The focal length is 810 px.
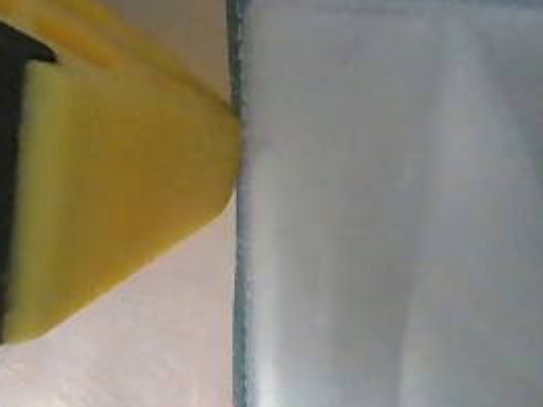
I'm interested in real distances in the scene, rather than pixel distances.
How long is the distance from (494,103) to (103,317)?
105 mm

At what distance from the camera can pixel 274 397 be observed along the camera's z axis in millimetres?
138

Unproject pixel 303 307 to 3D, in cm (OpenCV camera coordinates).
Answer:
(0.5, 1.6, 12.6)

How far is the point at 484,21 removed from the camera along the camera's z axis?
0.309 feet

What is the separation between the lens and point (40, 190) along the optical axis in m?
0.089

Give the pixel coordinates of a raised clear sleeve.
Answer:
(515, 297)

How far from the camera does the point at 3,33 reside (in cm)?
8.2

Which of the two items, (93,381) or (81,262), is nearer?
(81,262)

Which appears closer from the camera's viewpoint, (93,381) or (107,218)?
(107,218)

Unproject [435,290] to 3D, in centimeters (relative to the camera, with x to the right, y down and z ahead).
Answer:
(2.2, 1.2, 10.9)

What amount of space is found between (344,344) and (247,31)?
4.8cm

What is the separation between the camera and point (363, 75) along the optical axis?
0.348ft

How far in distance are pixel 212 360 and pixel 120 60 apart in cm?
7.0

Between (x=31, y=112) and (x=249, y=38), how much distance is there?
1.64 inches

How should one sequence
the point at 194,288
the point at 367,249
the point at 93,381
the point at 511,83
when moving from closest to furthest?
1. the point at 511,83
2. the point at 367,249
3. the point at 194,288
4. the point at 93,381

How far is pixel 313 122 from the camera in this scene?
0.114 metres

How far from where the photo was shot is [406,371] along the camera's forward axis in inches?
4.59

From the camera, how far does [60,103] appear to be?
0.085 metres
